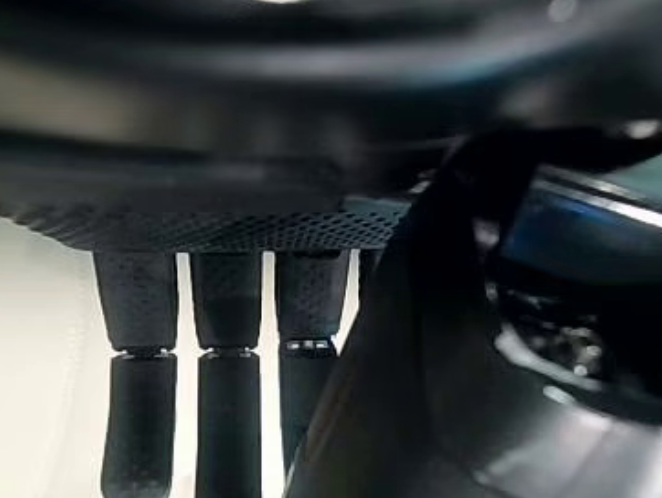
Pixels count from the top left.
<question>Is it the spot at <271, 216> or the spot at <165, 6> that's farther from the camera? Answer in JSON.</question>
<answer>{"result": "spot at <271, 216>"}</answer>
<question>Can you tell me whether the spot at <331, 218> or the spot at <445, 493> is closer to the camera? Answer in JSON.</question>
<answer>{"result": "spot at <445, 493>"}</answer>
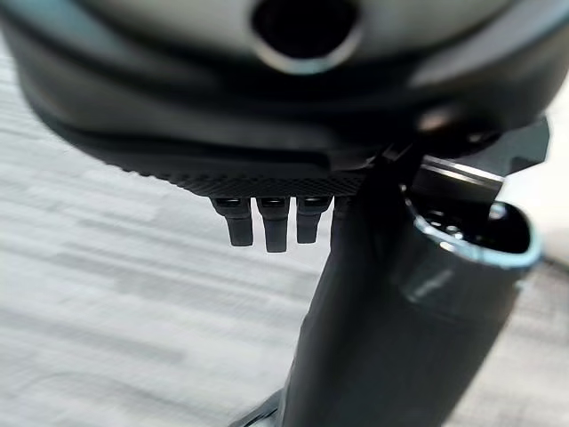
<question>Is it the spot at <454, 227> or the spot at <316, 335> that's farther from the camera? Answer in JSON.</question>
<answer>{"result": "spot at <316, 335>"}</answer>
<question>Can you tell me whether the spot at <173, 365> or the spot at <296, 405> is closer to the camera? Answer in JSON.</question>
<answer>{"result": "spot at <296, 405>"}</answer>
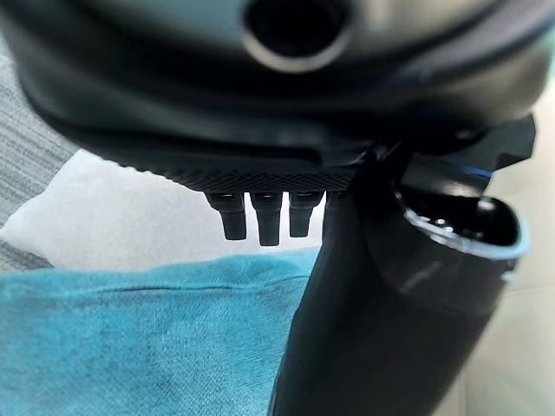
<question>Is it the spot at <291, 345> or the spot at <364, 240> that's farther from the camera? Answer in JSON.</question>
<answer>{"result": "spot at <291, 345>"}</answer>
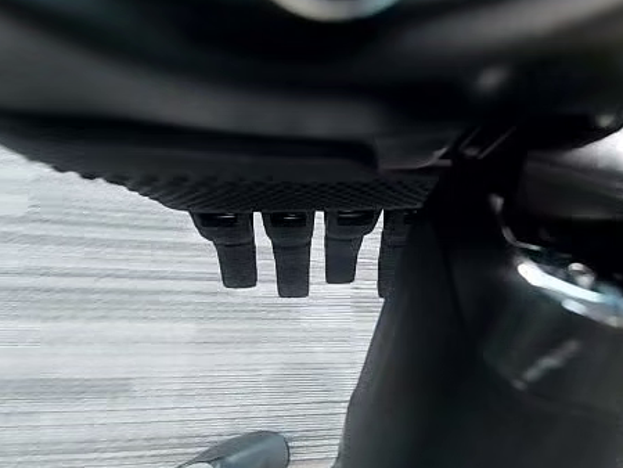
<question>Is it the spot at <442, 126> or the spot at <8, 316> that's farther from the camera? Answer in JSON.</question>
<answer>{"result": "spot at <8, 316>"}</answer>
